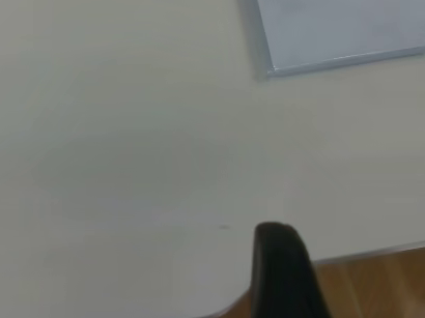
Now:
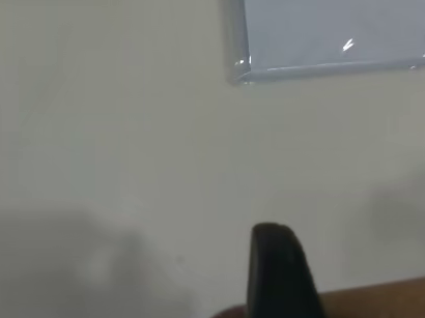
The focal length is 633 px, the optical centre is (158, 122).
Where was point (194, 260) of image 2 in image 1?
[241, 228]
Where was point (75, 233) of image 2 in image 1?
[131, 210]
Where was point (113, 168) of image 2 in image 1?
[161, 154]
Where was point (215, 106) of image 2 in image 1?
[246, 99]
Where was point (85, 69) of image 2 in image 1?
[132, 79]
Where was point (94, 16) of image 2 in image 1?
[137, 39]
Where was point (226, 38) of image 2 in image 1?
[250, 46]
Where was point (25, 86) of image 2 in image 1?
[83, 96]
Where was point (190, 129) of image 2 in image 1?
[226, 119]
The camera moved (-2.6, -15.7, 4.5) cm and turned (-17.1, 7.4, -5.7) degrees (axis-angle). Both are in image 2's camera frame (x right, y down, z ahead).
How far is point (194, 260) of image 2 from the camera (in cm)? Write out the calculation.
Match in image 1: (241, 228)
Lens distortion: small
With the camera's turn undone = (241, 228) rotated by (17.1, -7.4, 5.7) degrees = (157, 41)
Shift in y = 41 - 260 = -219 px
Pixels from centre = 41 - 122 = -81 px
Depth = (focal length × move down - pixels from centre × move ahead) / shift = (633 × (-15.7) - (-81) × 4.5) / (-219) = (-9938.1 - (-364.5)) / (-219) = -9573.6 / (-219) = 43.7 cm
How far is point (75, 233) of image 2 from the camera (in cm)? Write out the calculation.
Match in image 1: (131, 210)
Lens distortion: small
With the camera's turn undone = (131, 210) rotated by (17.1, -7.4, 5.7) degrees = (48, 12)
Shift in y = 12 - 233 = -221 px
Pixels from centre = 12 - 122 = -110 px
Depth = (focal length × move down - pixels from centre × move ahead) / shift = (633 × (-15.7) - (-110) × 4.5) / (-221) = (-9938.1 - (-495)) / (-221) = -9443.1 / (-221) = 42.7 cm
